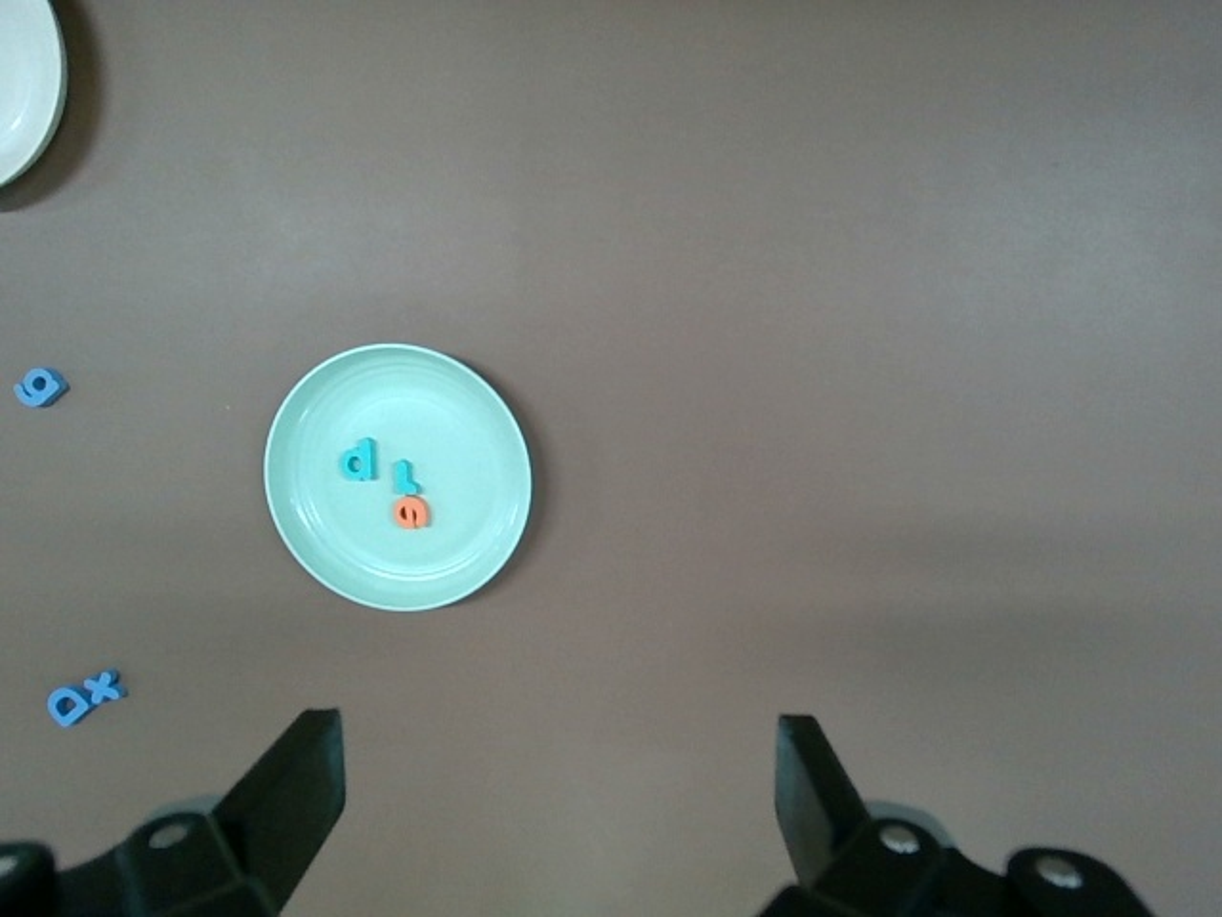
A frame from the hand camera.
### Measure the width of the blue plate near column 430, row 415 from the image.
19.8 centimetres

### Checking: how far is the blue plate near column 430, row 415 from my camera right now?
55.3 centimetres

